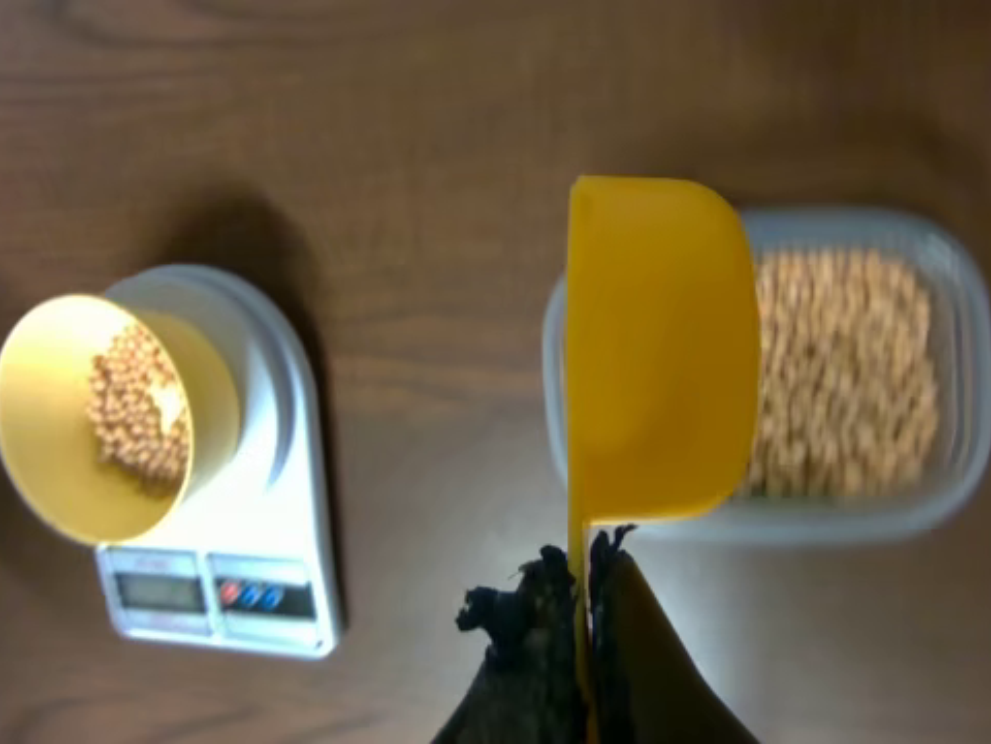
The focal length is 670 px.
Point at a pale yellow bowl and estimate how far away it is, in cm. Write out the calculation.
Pixel: (93, 503)
Edges: (23, 316), (184, 497)
Span in the image = √((184 − 23)² + (497 − 316)²) = 242 px
True span ≈ 11.2 cm
Distance from the camera = focal length × true span ÷ span in the image = 670 × 11.2 ÷ 242 = 31.0 cm
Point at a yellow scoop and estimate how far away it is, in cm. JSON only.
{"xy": [661, 327], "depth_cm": 9.9}
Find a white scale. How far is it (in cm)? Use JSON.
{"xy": [221, 581], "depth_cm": 38.2}
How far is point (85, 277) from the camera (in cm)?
40.4
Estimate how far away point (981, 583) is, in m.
0.30
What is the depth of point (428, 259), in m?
0.35
